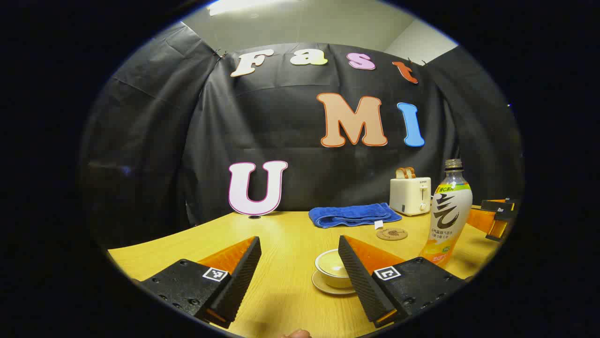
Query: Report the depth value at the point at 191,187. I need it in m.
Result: Roughly 0.630 meters.
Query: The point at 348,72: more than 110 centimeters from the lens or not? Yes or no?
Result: no
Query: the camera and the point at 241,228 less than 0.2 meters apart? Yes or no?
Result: no
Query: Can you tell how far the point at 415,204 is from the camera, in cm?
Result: It's roughly 41.0 centimeters from the lens.
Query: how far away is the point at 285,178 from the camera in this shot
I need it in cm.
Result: Estimated at 69.0 centimeters.
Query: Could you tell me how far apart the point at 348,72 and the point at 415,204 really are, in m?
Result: About 0.855 meters apart.
